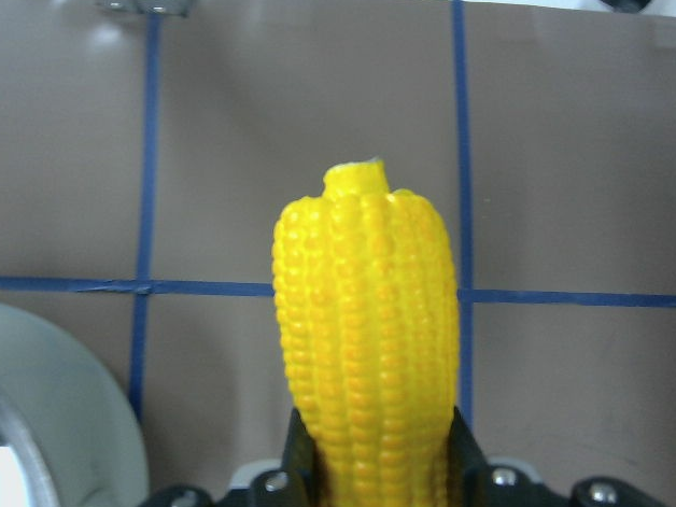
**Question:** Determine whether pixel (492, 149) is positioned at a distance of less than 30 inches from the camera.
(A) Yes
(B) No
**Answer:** (A) Yes

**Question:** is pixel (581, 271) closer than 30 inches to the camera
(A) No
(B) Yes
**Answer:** (B) Yes

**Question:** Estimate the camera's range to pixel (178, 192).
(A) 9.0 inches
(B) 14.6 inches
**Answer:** (B) 14.6 inches

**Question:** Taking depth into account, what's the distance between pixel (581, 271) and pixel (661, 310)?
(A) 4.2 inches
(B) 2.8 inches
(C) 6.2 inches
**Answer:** (B) 2.8 inches

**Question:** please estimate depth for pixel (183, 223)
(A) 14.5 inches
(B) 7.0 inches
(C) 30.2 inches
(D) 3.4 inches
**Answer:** (A) 14.5 inches

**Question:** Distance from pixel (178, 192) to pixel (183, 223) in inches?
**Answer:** 0.9 inches

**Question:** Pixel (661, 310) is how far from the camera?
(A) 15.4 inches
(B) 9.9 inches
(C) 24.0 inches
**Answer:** (A) 15.4 inches

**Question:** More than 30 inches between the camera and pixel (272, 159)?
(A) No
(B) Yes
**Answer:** (A) No

